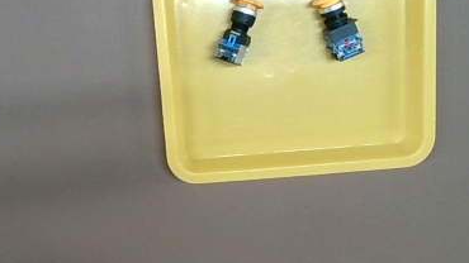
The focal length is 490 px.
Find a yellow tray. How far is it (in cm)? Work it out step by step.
Location: (295, 111)
Endpoints: (160, 77), (435, 55)
Size in the image = √((435 - 160)² + (77 - 55)²) = 276 px
Real size ≈ 33.3 cm
Distance from the camera = focal length × real size / size in the image = 490 × 33.3 / 276 = 59.1 cm
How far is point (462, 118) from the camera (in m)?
0.62
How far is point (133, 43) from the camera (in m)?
0.61
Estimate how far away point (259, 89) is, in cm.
61.9
